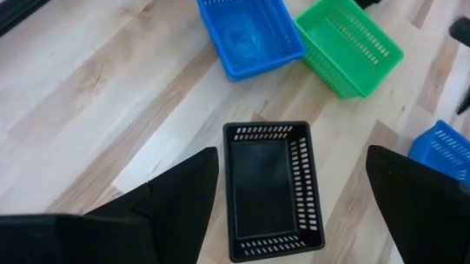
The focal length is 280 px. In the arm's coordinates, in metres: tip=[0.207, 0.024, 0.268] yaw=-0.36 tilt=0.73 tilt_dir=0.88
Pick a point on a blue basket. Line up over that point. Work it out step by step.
Blue basket: pixel (442, 149)
Going straight down, the gripper lands at: (216, 193)
Error right in the picture ≈ 0.361 m
Error up in the picture ≈ 0.069 m
Picture right, in the arm's axes = (cos(yaw), sin(yaw)) = (cos(-0.36), sin(-0.36)) = (0.936, -0.352)
Picture up, in the arm's axes = (-sin(yaw), cos(yaw)) = (0.352, 0.936)
Move = error right × picture right + error up × picture up = 0.361 × (0.936, -0.352) + 0.069 × (0.352, 0.936) = (0.362, -0.062) m
Target = tip + move = (0.207, 0.024) + (0.362, -0.062) = (0.569, -0.038) m
Distance to move = √(0.362² + (-0.062)²) = 0.367 m
Already lined up (within 0.02 m)? 0.367 ≥ 0.02, so no
